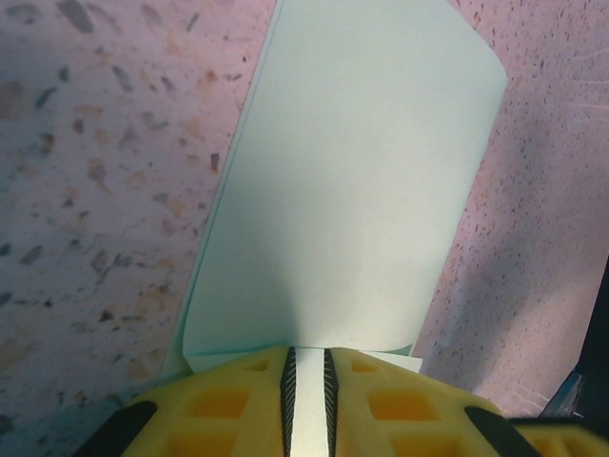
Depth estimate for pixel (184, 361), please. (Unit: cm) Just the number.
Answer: 7.5
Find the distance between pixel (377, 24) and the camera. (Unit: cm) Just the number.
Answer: 9.1
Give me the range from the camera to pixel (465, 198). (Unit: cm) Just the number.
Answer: 14.6
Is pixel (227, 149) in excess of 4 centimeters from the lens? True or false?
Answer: True
